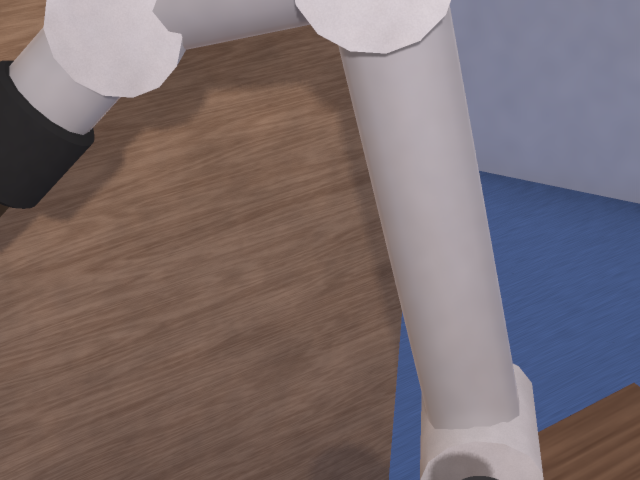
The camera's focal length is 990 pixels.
Query: The surface at (3, 149): less than 1 meter from camera? Answer yes or no.
Result: Yes
Query: how far apart the surface at (3, 149) and the surface at (416, 47)
Use metres. Tell me briefly.
Result: My estimate is 0.23 meters.
Query: Check which of the surface at (27, 33) and the surface at (416, 47) is farther from the camera. Tell me briefly.
Result: My answer is the surface at (27, 33).
Query: How far does the camera sit from the surface at (476, 194)? Use metres. Tell me briefly.
Result: Depth: 0.50 meters.
